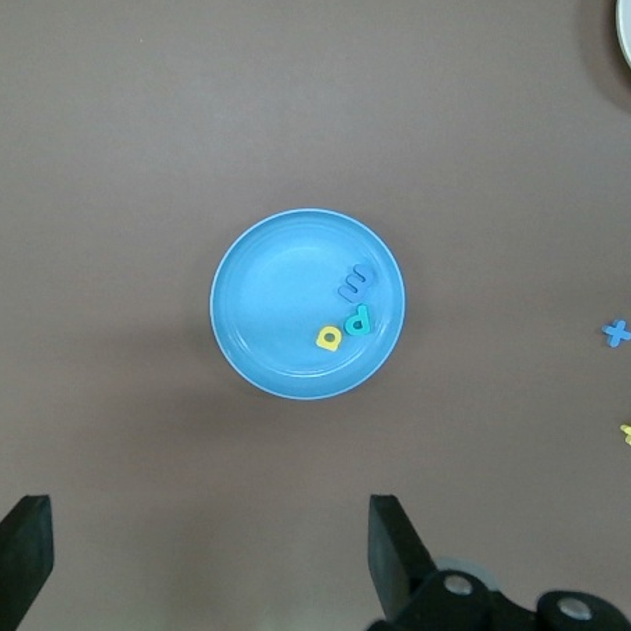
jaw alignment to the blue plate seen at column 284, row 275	49 mm right, then 56 mm up.
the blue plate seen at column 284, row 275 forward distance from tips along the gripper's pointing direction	400 mm.
